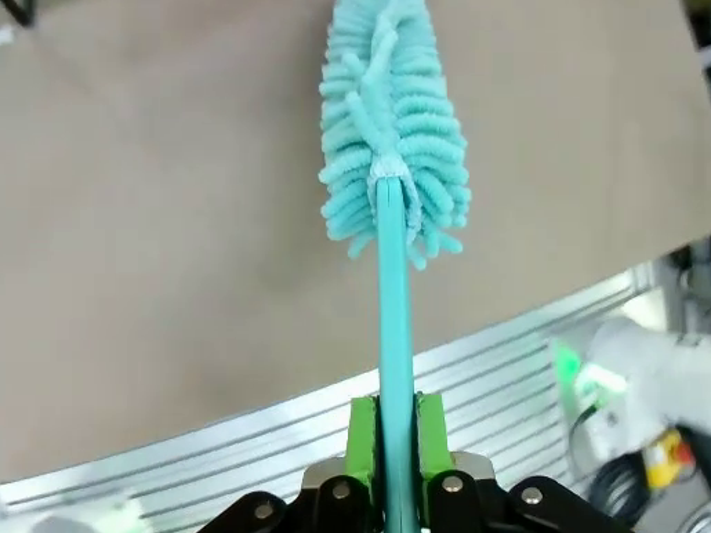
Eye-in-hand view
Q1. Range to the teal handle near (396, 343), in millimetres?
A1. Close to 157 mm.

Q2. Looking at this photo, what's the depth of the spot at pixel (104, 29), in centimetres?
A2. About 37.7 cm.

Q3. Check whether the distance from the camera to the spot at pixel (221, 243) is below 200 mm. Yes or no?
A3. No.

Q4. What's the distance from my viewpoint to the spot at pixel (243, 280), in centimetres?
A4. Looks like 41.9 cm.

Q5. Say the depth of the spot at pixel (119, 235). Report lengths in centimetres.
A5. Roughly 39.0 cm from the viewpoint.

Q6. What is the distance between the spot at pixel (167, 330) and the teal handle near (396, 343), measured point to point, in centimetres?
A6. Somewhere around 30.2 cm.

